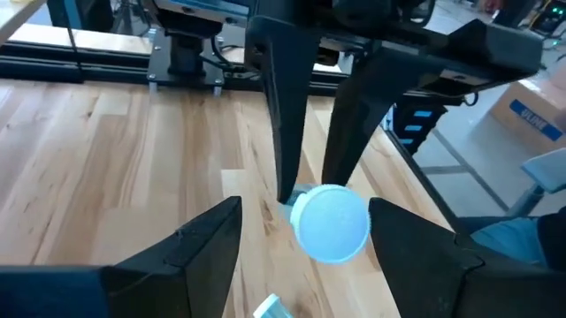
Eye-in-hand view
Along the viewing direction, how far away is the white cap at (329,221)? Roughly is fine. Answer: Roughly 4 inches
